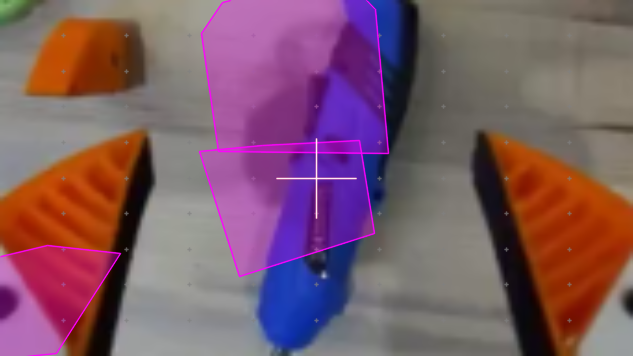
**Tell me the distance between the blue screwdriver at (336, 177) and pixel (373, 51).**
0.069 metres

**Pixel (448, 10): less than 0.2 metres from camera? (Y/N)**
N

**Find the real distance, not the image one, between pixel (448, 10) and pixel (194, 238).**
0.200 metres

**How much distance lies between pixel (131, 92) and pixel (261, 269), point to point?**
0.130 metres

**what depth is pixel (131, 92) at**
0.393 metres

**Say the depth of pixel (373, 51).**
0.351 metres

